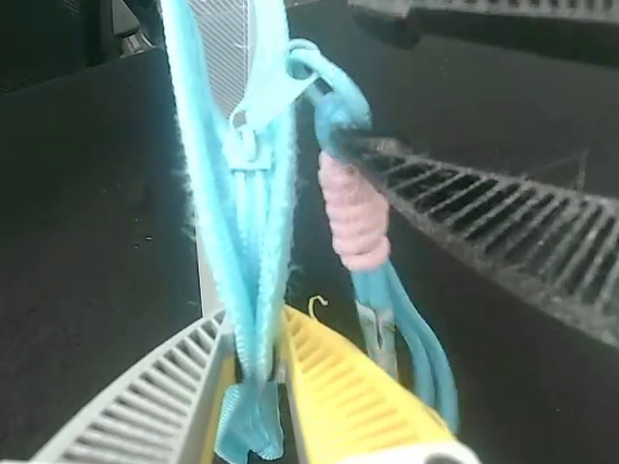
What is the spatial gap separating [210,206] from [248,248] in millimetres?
14

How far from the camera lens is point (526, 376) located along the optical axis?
268 mm

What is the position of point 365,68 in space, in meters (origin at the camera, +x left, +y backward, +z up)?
(-0.049, -0.439, 0.143)

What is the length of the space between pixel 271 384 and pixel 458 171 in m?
0.070

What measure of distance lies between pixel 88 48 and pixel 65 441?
0.520 m

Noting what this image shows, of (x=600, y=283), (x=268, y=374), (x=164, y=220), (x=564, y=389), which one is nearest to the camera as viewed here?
(x=600, y=283)

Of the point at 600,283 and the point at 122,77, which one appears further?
the point at 122,77

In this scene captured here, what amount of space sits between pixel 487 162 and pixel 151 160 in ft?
0.848

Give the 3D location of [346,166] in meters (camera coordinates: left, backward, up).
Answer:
(-0.010, -0.143, 0.019)

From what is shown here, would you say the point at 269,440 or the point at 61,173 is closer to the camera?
the point at 269,440

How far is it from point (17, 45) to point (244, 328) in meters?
0.478

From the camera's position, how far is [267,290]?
0.119m

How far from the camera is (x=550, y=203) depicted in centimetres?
10.2

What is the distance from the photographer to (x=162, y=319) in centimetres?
31.6

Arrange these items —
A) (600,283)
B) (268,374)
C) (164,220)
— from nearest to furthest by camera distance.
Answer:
(600,283), (268,374), (164,220)

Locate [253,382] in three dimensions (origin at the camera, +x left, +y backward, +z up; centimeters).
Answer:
(1.4, -12.7, -3.8)

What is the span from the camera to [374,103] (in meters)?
0.411

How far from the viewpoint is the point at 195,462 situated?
0.094m

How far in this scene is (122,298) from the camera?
1.080ft

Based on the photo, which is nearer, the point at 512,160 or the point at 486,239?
the point at 486,239

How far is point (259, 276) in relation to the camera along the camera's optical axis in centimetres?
12.2

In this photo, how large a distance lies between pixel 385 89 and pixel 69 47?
0.320m

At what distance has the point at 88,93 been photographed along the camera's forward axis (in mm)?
472
